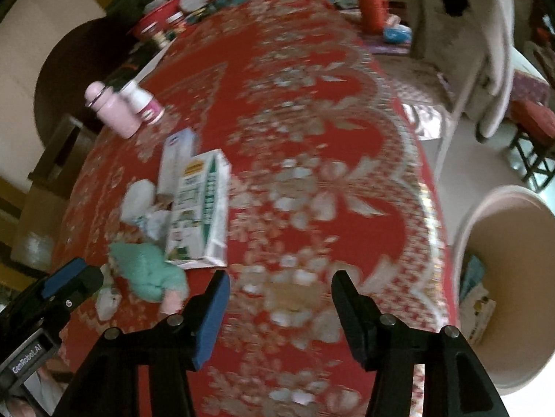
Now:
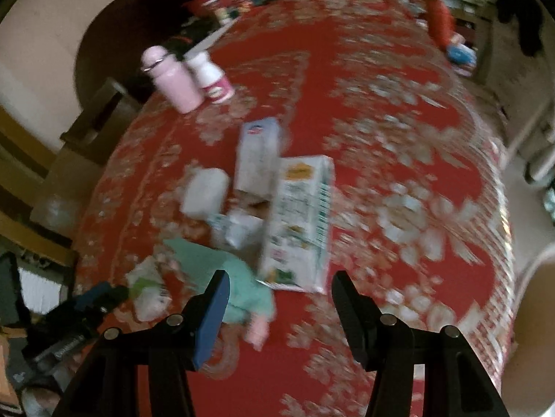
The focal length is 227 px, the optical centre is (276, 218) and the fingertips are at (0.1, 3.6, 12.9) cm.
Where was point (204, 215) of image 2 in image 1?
[133, 218]
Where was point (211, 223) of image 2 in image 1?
[137, 223]
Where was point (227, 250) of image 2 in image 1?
[148, 242]
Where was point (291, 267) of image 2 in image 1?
[186, 243]
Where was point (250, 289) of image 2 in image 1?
[162, 269]
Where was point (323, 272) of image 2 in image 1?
[218, 246]
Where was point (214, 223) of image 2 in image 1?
[138, 223]
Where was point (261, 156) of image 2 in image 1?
[175, 162]
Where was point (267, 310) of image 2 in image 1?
[178, 286]
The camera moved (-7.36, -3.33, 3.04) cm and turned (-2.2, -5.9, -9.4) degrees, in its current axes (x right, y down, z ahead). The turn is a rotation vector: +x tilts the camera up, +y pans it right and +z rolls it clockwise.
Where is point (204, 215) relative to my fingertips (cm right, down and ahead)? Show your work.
In image 1: (133, 218)
Lens distortion: too large to triangulate
Estimated depth ~ 25.0 cm
Right of the camera ~ -8.3 cm
Down from the camera ~ -0.3 cm
From the fingertips = (right, down, depth) - fingertips = (-8.3, -0.3, 25.0) - (0.1, 3.6, 12.9) = (-8.4, -3.9, 12.1) cm
Between the fingers? no
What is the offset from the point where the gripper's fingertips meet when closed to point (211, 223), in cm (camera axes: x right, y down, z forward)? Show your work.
In image 1: (137, 223)
Lens distortion: too large to triangulate
Estimated depth ~ 21.1 cm
Right of the camera ~ -6.2 cm
Down from the camera ~ 0.5 cm
From the fingertips = (right, down, depth) - fingertips = (-6.2, 0.5, 21.1) - (0.1, 3.6, 12.9) = (-6.3, -3.1, 8.2) cm
Between the fingers? no
